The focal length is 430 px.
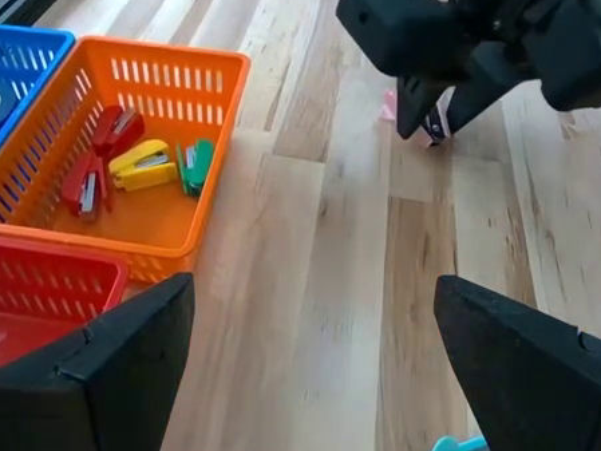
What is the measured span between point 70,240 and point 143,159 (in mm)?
96

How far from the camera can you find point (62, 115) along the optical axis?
254mm

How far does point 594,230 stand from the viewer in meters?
0.289

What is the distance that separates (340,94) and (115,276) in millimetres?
238

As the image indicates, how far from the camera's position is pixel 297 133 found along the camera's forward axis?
1.049 feet

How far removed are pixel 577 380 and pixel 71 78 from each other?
29.0 centimetres

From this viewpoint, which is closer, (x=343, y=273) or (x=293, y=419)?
(x=293, y=419)

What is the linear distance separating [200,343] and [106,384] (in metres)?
0.164

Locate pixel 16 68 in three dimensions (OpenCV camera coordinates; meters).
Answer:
(-0.193, -0.107, 0.283)

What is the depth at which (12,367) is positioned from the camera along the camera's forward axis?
6.1cm

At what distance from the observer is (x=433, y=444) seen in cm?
20.3

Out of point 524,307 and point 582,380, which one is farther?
point 524,307

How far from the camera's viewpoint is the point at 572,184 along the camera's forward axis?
0.313m

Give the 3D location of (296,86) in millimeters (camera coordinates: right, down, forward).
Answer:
(-4, -113, 352)

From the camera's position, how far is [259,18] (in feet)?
1.339

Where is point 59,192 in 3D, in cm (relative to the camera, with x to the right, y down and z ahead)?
(-14.5, -2.0, 25.2)

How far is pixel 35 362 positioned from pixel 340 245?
0.697 feet

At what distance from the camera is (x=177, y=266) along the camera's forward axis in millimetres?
203

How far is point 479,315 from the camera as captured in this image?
0.290 ft

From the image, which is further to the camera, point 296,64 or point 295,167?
point 296,64

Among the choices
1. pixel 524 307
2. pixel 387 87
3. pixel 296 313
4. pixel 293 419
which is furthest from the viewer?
pixel 387 87

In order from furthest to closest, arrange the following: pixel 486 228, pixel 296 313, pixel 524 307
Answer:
1. pixel 486 228
2. pixel 296 313
3. pixel 524 307

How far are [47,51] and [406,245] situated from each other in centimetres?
26.3
